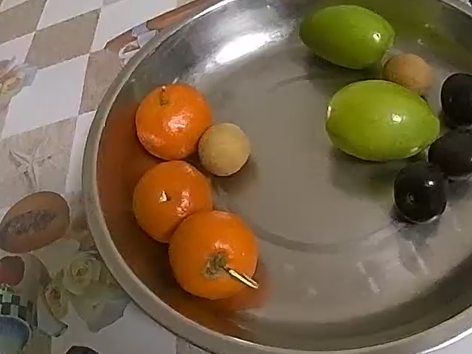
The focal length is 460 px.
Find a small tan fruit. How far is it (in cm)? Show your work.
Position in the image: (223, 147)
Edge pixels: (205, 131), (241, 167)
Apparent size = √((241 - 205)² + (167 - 131)²) = 51 px
Real size ≈ 2.5 cm
Depth = focal length · real size / apparent size = 460 · 2.5 / 51 = 22.5 cm
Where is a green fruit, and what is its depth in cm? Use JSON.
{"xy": [353, 38], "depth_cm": 23.8}
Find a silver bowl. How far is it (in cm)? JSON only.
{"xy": [358, 287], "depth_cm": 19.9}
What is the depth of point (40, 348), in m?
0.197
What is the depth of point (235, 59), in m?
0.272
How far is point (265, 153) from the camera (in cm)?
23.9
